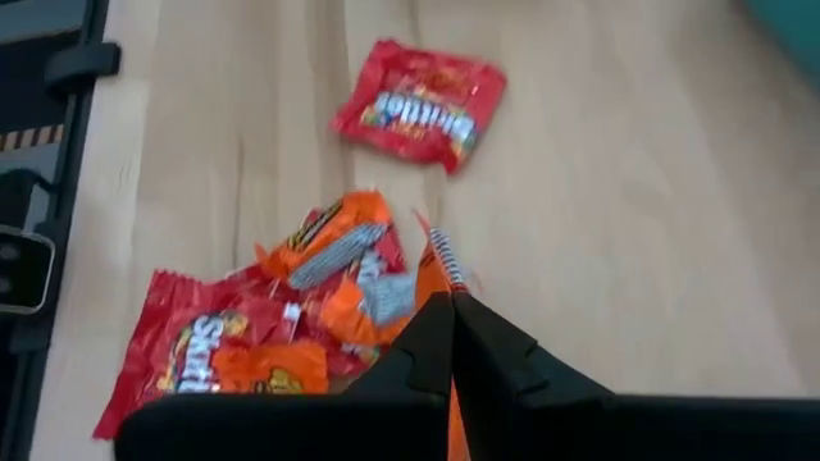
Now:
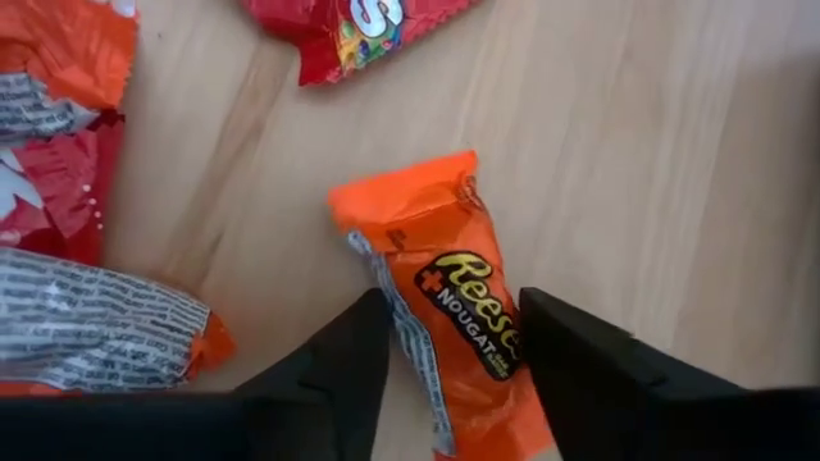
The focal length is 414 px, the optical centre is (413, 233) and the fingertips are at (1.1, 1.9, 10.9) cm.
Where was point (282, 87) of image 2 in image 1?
[441, 181]
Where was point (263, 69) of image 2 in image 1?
[430, 178]
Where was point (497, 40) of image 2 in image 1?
[521, 110]
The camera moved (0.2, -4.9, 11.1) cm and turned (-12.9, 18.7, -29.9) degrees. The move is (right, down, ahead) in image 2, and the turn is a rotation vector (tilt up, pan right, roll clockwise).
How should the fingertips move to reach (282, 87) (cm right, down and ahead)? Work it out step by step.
Same point in image 1: (441, 181)
Lens distortion: small
With the camera's turn undone = (441, 181) rotated by (12.9, -18.7, 29.9) degrees = (357, 70)
Shift in x = 357 - 282 = 75 px
Pixels from centre = 357 - 413 = -56 px
Depth = (focal length × move right - pixels from centre × move ahead) / shift = (414 × 0.2 - (-56) × 11.1) / 75 = (82.8 - (-621.6)) / 75 = 704.4 / 75 = 9.4 cm
Right of the camera = (x - centre x) × depth / focal length = (282 - 413) × 9.4 / 414 = -3.0 cm
Down from the camera = (y - centre y) × depth / focal length = (87 - 233) × 9.4 / 414 = -3.3 cm
Offset = (right, down, depth) - fingertips = (-3.0, -3.3, 9.4) - (1.1, 1.9, 10.9) = (-4.1, -5.2, -1.5) cm
Between the fingers? no
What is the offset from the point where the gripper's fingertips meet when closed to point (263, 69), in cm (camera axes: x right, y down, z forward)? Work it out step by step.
Same point in image 1: (430, 178)
Lens distortion: small
With the camera's turn undone = (430, 178) rotated by (12.9, -18.7, 29.9) degrees = (348, 60)
Shift in x = 348 - 263 = 85 px
Pixels from centre = 348 - 413 = -65 px
Depth = (focal length × move right - pixels from centre × move ahead) / shift = (414 × 0.2 - (-65) × 11.1) / 85 = (82.8 - (-721.5)) / 85 = 804.3 / 85 = 9.5 cm
Right of the camera = (x - centre x) × depth / focal length = (263 - 413) × 9.5 / 414 = -3.4 cm
Down from the camera = (y - centre y) × depth / focal length = (69 - 233) × 9.5 / 414 = -3.8 cm
Offset = (right, down, depth) - fingertips = (-3.4, -3.8, 9.5) - (1.1, 1.9, 10.9) = (-4.5, -5.7, -1.4) cm
Between the fingers? no
